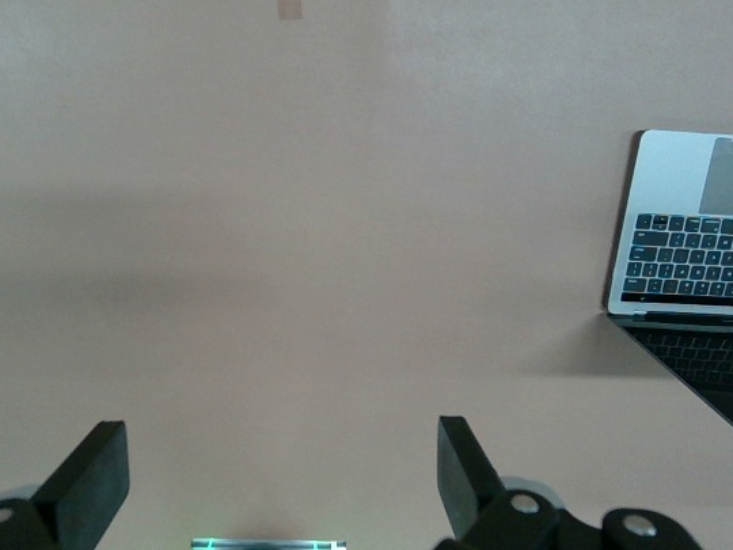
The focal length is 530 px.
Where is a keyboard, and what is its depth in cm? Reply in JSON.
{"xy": [688, 258], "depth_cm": 59.4}
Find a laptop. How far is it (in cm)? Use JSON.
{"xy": [676, 298], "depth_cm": 60.4}
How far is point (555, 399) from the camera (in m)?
0.634
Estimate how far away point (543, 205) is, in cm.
57.9
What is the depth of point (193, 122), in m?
0.547
